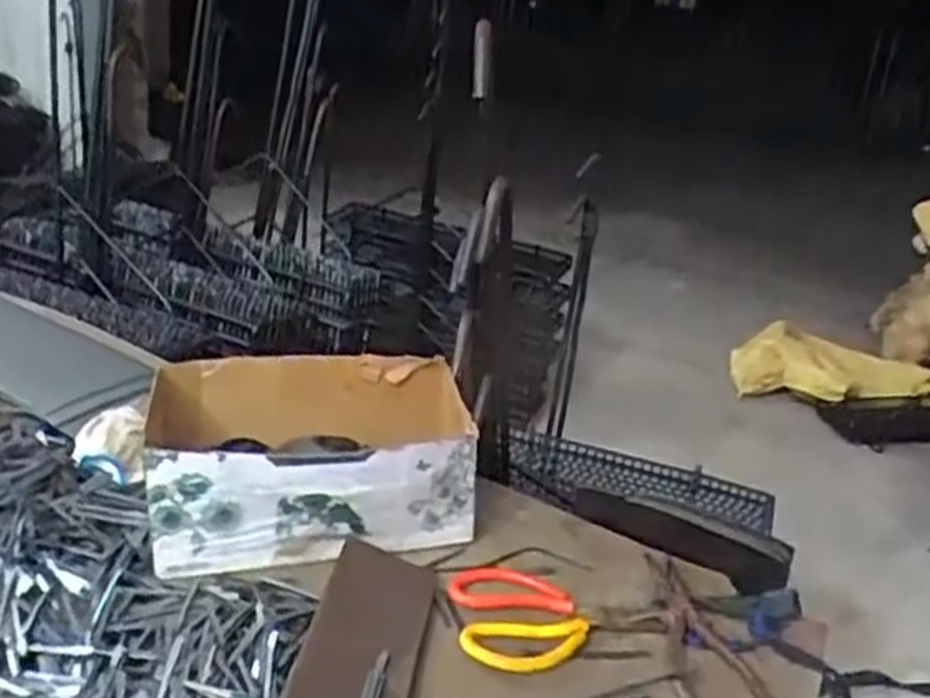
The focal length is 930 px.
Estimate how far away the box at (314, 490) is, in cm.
86.5
